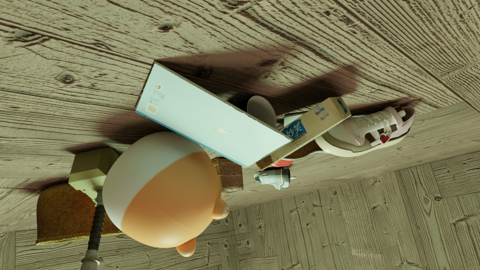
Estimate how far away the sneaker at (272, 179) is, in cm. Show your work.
Opposite edges: (254, 180), (291, 177)
True size across the line of sight ~ 17.2 cm
Size in pixels = sqrt((291 - 254)**2 + (180 - 177)**2) = 37 px
Focal length ~ 340 px
Depth = focal length * true size / size in pixels = 340 * 17.2 / 37 = 158.1 cm
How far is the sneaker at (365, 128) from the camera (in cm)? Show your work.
Opposite edges: (317, 144), (415, 114)
True size across the line of sight ~ 27.1 cm
Size in pixels = sqrt((415 - 317)**2 + (144 - 114)**2) = 102 px
Depth = focal length * true size / size in pixels = 340 * 27.1 / 102 = 90.3 cm
